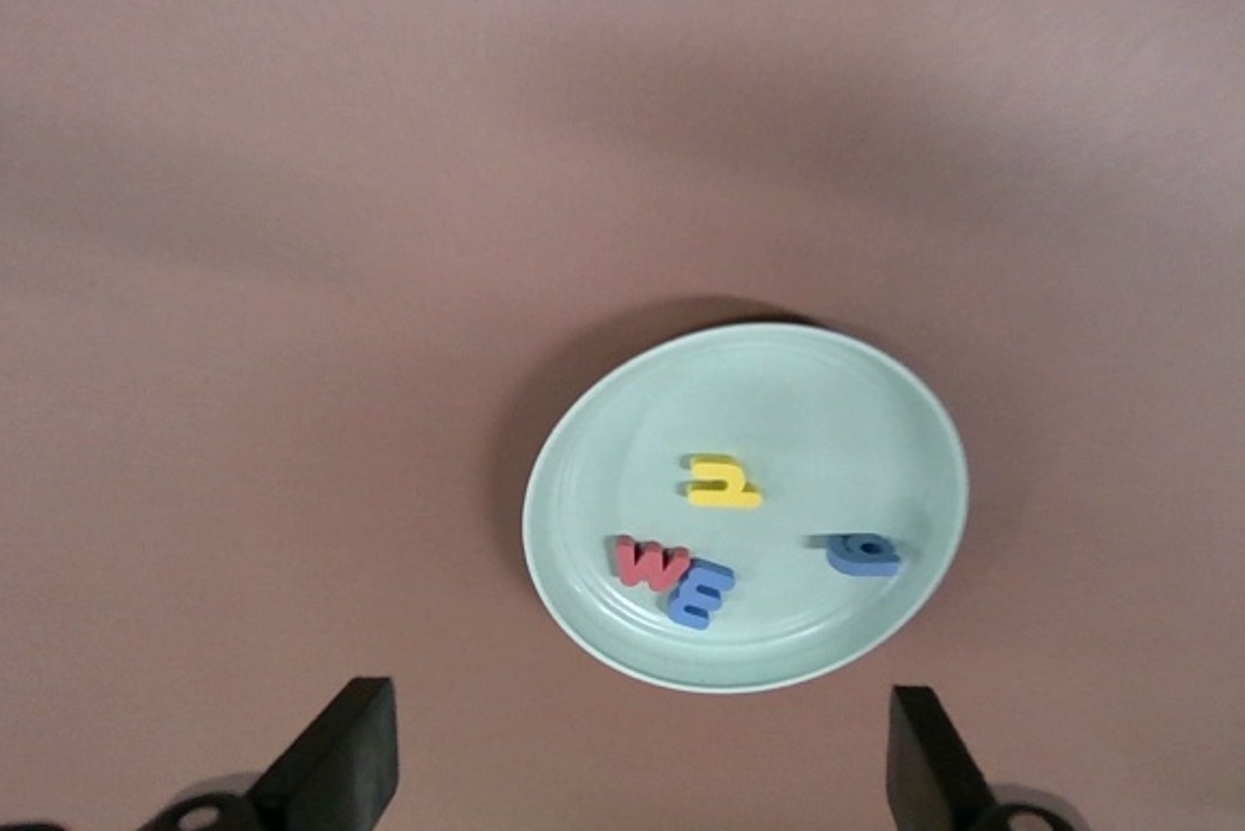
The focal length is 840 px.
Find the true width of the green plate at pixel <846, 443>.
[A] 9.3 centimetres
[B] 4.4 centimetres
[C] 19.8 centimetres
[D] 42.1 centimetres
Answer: [C]
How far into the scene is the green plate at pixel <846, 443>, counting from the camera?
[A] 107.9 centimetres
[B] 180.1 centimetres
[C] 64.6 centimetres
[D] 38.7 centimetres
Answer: [D]
